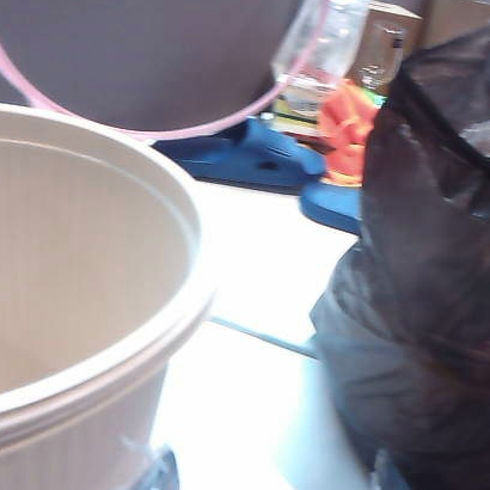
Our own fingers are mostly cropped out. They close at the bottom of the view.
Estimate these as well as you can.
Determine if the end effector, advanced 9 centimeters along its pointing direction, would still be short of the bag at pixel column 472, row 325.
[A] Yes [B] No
A
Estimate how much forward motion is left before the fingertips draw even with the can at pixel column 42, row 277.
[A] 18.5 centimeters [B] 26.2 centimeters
B
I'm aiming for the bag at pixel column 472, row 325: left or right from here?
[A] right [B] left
A
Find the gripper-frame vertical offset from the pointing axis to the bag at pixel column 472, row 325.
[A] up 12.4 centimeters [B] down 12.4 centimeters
B
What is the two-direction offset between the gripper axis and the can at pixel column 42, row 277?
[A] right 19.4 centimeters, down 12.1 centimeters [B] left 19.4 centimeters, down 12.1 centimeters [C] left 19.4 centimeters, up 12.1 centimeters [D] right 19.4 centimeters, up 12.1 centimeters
B
